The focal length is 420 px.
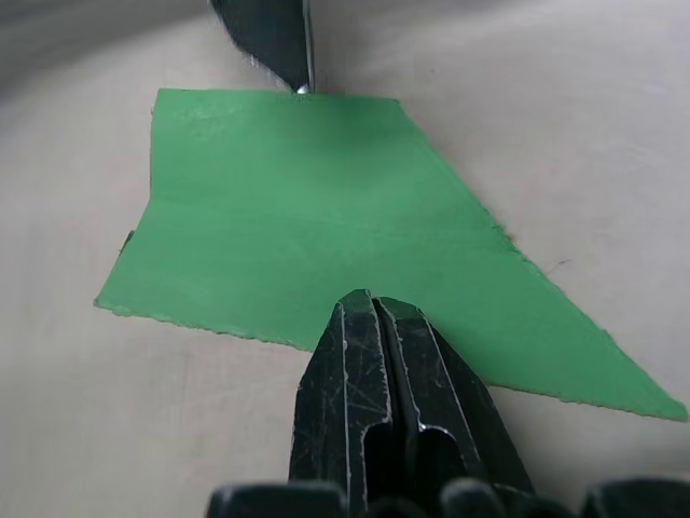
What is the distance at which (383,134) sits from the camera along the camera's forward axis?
12.7cm

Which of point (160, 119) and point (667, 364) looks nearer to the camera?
point (667, 364)

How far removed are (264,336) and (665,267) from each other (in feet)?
0.32

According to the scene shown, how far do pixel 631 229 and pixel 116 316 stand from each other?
137 millimetres

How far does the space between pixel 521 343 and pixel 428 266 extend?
0.093ft

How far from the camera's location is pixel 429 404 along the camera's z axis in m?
0.06

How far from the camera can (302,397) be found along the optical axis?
0.224 ft

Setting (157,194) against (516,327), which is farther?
(157,194)

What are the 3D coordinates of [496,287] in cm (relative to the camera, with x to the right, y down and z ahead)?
(3.6, 0.8, 10.0)

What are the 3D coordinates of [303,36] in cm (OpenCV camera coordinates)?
(-1.2, -6.3, 12.1)

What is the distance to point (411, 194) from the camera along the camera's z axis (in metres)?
0.12

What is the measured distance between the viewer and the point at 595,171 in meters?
0.12

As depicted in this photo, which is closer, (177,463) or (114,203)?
(177,463)

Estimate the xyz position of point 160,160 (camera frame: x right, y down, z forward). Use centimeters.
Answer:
(-6.0, -3.1, 13.5)

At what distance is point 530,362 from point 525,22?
0.13 metres

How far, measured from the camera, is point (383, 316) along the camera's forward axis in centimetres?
8.2

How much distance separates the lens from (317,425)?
6.1 cm

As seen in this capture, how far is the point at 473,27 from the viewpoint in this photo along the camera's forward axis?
153 millimetres

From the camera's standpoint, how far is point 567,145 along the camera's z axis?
123mm

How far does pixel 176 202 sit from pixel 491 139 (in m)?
0.10
